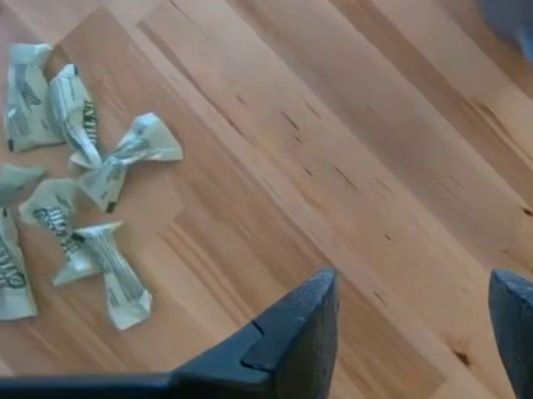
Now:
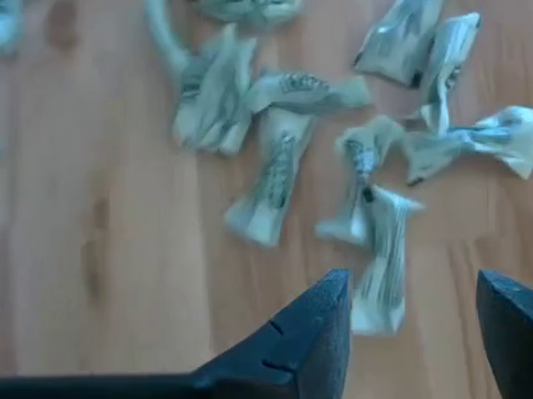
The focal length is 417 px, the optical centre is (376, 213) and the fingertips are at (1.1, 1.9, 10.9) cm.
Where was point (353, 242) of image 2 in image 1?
[85, 275]
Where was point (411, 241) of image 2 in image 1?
[132, 247]
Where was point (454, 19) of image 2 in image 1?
[55, 78]
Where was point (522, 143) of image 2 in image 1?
[158, 140]
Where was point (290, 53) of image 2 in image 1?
out of view
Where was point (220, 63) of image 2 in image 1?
out of view
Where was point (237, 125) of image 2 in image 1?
out of view
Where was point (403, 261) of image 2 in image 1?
[126, 266]
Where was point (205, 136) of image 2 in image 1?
out of view
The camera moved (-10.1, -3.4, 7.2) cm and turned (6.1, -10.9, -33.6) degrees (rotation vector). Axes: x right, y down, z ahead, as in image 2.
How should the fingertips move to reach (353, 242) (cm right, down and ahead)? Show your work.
Match in image 1: (85, 275)
Lens distortion: small
Without the rotation = (85, 275) rotated by (-6.1, 10.9, 33.6) degrees = (187, 176)
Shift in x = 187 - 353 = -166 px
Pixels from centre = 187 - 376 = -189 px
Depth = (focal length · move right - pixels from centre · move ahead) / shift = (417 · (-10.1) - (-189) · 7.2) / (-166) = (-4211.7 - (-1360.8)) / (-166) = -2850.9 / (-166) = 17.2 cm
Right of the camera = (x - centre x) · depth / focal length = (353 - 376) · 17.2 / 417 = -0.9 cm
Down from the camera = (y - centre y) · depth / focal length = (242 - 213) · 17.2 / 417 = 1.2 cm
Offset = (right, down, depth) - fingertips = (-0.9, 1.2, 17.2) - (1.1, 1.9, 10.9) = (-2.0, -0.7, 6.3) cm
Would the fingertips close on that exact spot? no
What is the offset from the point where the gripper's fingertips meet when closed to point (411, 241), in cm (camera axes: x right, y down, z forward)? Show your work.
Match in image 1: (132, 247)
Lens distortion: small
Without the rotation = (132, 247) rotated by (-6.1, 10.9, 33.6) degrees = (233, 177)
Shift in x = 233 - 411 = -178 px
Pixels from centre = 233 - 376 = -143 px
Depth = (focal length · move right - pixels from centre · move ahead) / shift = (417 · (-10.1) - (-143) · 7.2) / (-178) = (-4211.7 - (-1029.6)) / (-178) = -3182.1 / (-178) = 17.9 cm
Right of the camera = (x - centre x) · depth / focal length = (411 - 376) · 17.9 / 417 = 1.5 cm
Down from the camera = (y - centre y) · depth / focal length = (241 - 213) · 17.9 / 417 = 1.2 cm
Offset = (right, down, depth) - fingertips = (1.5, 1.2, 17.9) - (1.1, 1.9, 10.9) = (0.4, -0.7, 7.0) cm
Would the fingertips close on that exact spot? no
